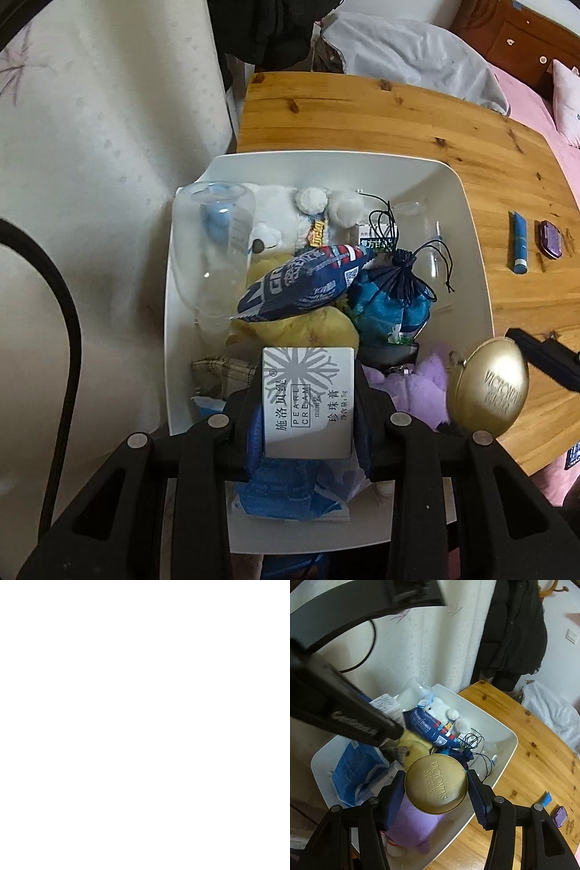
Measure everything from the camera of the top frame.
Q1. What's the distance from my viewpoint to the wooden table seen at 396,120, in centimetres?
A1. 31.5 centimetres.

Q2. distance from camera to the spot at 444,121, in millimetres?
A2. 324 millimetres.

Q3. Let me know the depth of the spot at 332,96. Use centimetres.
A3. 32.5 centimetres.

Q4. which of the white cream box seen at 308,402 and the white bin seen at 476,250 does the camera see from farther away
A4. The white bin.

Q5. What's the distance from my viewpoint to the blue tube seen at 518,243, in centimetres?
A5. 26.1 centimetres.

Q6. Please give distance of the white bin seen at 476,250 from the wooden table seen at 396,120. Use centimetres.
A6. 25.2 centimetres.

